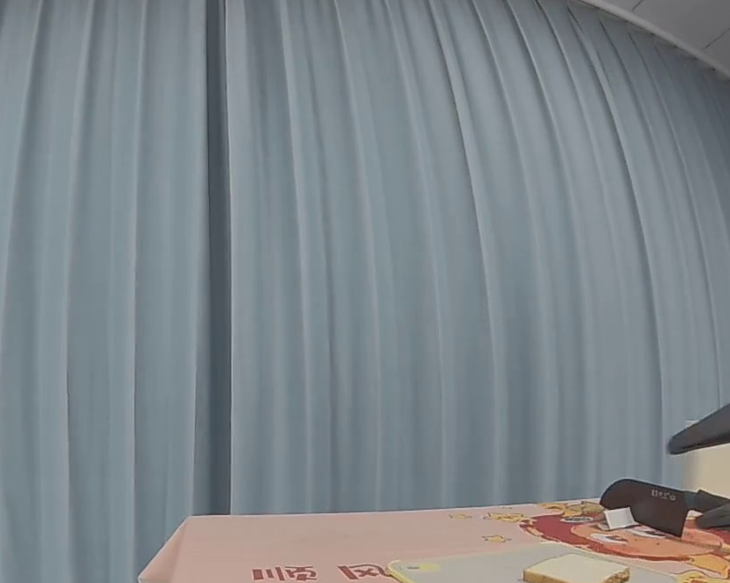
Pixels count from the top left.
Where along the depth axis is the spot at <196, 335>, counting from the camera (feet)?
4 feet

Are the camera and the bread at <578, 576> separated by more than 0.52 feet? Return a boolean.
true

Depth to the spot at <161, 540>, please. (in feet)
3 feet

Which is the far one, the spot at <395, 503> or the spot at <432, 253>?
the spot at <432, 253>

What's the depth to the spot at <138, 515> (feet)?
3 feet

What is the depth value of the spot at <189, 159> (feet)?
4 feet

